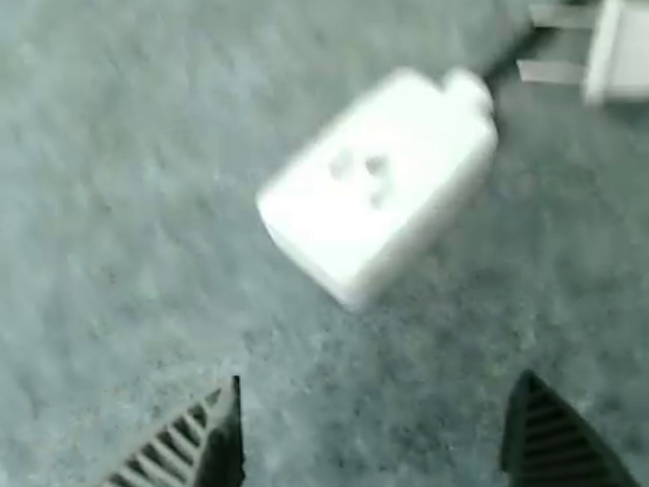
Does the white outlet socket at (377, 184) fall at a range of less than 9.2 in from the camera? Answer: Yes.
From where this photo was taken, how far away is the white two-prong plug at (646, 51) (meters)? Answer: 0.152 m.
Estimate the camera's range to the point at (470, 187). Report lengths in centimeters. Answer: 14.4 cm.
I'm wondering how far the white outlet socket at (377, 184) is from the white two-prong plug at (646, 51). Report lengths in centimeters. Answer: 6.7 cm.
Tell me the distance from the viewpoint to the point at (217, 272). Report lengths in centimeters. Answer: 16.7 cm.
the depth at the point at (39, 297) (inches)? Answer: 7.0 in.
